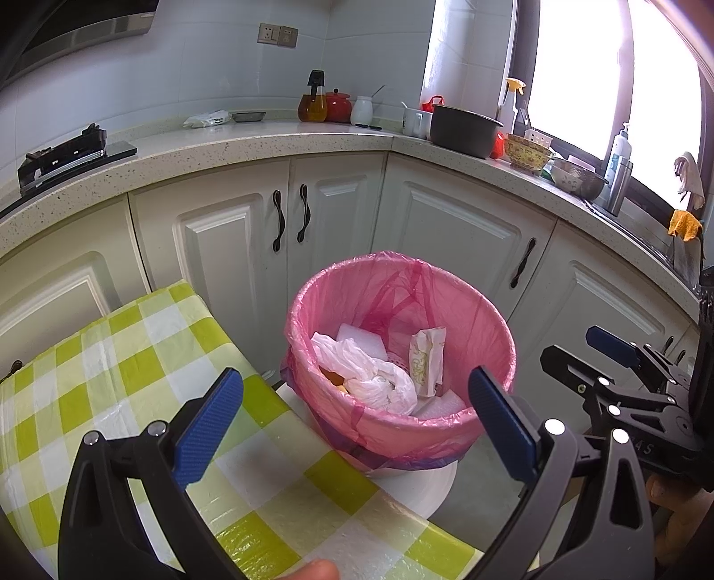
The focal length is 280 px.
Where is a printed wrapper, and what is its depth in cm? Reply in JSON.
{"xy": [426, 357], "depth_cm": 34.9}
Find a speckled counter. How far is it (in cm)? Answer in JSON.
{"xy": [268, 143], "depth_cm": 37.3}
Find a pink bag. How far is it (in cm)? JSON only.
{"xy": [402, 440], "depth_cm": 18.8}
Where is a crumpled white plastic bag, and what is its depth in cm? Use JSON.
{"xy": [371, 375], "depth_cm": 30.1}
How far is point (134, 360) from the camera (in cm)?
24.6
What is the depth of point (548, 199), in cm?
42.1
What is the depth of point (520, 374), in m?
0.64
